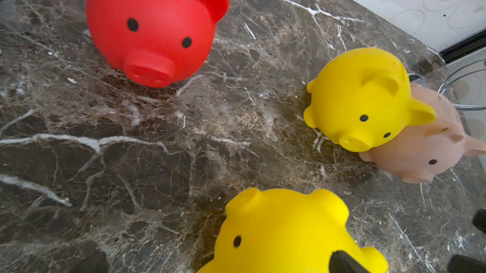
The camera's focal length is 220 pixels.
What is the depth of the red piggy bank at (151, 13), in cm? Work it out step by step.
Actual size ~ 9.7 cm
Edges: (86, 13), (225, 13)
Apparent size = 225 - 86 = 139 px
Depth = focal length * actual size / apparent size = 220 * 9.7 / 139 = 15.4 cm
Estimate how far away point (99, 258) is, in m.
0.090
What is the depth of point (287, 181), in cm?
26.3
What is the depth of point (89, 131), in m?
0.189
